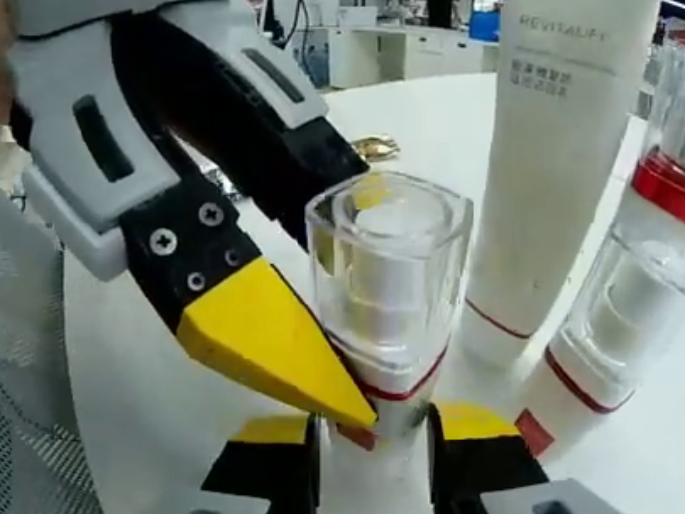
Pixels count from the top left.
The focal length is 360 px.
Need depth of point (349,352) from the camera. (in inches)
roughly 3.0 inches
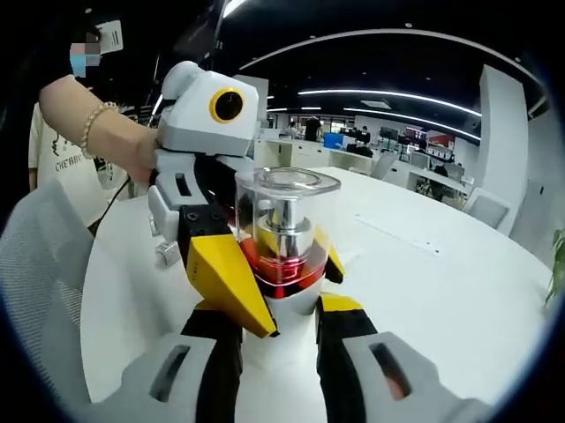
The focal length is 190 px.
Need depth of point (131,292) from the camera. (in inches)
roughly 7.1 inches
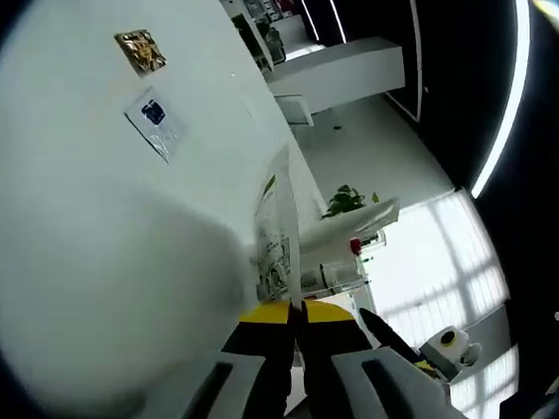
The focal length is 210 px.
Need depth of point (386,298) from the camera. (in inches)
roughly 81.6 inches
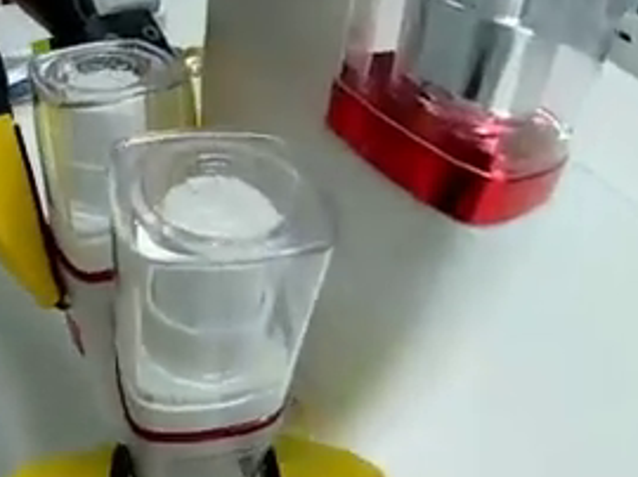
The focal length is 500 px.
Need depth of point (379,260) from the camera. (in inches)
roughly 3.3 inches
